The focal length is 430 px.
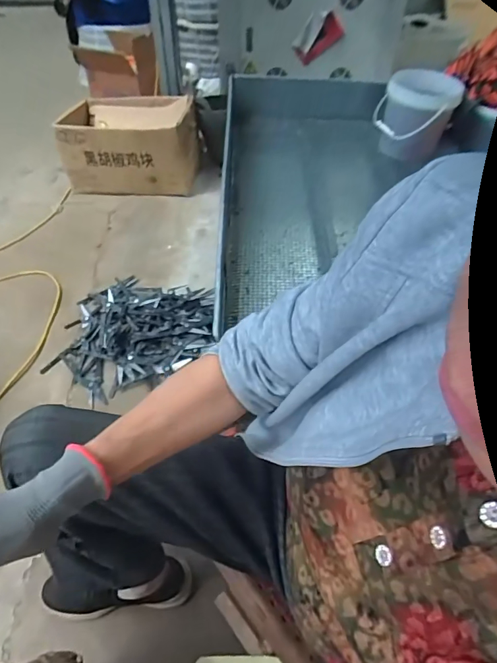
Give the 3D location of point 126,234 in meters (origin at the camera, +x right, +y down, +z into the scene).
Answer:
(-0.421, -0.336, 1.476)

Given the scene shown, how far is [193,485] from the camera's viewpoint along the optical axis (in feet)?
1.55

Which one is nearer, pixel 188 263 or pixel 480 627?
pixel 480 627

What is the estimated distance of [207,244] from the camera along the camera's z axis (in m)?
1.46

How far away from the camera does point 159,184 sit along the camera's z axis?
1566 mm

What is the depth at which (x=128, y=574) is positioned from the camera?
0.61 metres

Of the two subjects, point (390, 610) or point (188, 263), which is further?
point (188, 263)

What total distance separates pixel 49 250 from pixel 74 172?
343 millimetres

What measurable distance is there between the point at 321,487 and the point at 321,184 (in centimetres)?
128.2

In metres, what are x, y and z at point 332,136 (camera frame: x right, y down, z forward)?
(0.296, -0.687, 1.505)

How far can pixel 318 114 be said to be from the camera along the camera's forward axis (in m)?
1.52

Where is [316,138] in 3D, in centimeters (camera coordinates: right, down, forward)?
(24.3, -68.6, 151.7)

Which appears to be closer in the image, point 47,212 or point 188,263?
point 188,263

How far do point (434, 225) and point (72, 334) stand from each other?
108.7 cm

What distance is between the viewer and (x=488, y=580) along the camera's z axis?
21.7 cm

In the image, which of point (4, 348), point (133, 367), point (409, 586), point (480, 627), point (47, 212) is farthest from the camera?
point (47, 212)

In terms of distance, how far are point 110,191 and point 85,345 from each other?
0.74 meters

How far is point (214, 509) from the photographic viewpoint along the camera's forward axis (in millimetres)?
483

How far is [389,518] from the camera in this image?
270mm

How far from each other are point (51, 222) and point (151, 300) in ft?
1.89

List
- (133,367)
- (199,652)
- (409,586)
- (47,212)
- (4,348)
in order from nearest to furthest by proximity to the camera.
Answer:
(409,586) < (199,652) < (133,367) < (4,348) < (47,212)

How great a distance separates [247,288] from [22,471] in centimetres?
70.6

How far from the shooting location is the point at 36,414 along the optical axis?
1.448 ft
